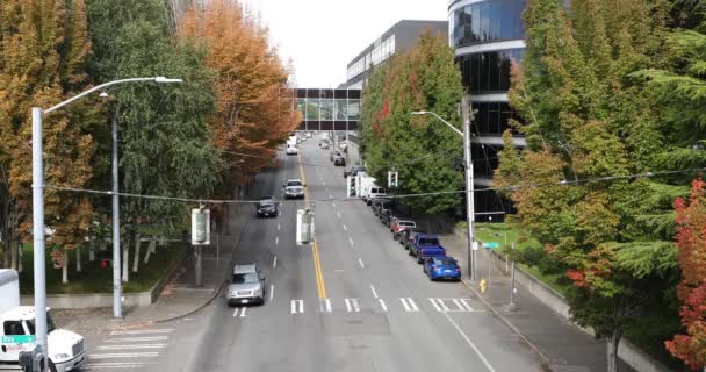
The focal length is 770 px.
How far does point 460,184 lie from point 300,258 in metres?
13.4

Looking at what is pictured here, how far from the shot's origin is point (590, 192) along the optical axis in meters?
21.2

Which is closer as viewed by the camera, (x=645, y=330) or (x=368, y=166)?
(x=645, y=330)

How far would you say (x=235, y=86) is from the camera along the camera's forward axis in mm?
45906

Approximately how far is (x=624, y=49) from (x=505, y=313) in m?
15.9

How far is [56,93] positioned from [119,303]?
9144 millimetres

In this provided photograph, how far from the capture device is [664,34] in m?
20.6

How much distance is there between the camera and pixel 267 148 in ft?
184

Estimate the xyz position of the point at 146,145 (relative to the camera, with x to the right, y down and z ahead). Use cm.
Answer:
(-893, -173, 3353)

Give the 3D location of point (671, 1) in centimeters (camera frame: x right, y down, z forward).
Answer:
(918, -530, 2230)

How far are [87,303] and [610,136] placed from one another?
960 inches

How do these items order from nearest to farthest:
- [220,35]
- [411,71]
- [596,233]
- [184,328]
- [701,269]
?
[701,269] → [596,233] → [184,328] → [220,35] → [411,71]

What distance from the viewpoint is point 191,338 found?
2959 centimetres

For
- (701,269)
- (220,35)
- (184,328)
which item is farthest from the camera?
(220,35)

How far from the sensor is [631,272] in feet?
67.3

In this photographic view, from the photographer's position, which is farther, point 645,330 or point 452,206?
point 452,206

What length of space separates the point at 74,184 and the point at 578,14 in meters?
20.1

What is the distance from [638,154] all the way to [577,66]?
124 inches

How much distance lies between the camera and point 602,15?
22016 millimetres

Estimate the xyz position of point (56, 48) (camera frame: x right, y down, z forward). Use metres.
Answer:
(-12.17, -5.65, 31.77)

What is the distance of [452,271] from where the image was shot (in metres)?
41.3

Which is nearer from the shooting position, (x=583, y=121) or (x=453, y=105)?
(x=583, y=121)

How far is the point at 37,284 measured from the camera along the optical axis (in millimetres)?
17672
